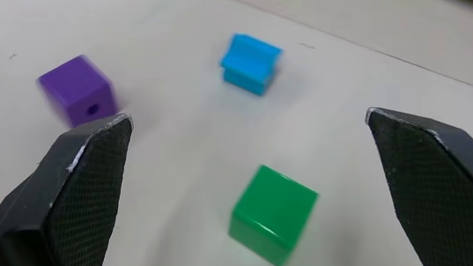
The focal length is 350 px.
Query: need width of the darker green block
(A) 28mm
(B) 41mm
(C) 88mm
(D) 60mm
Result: (A) 28mm
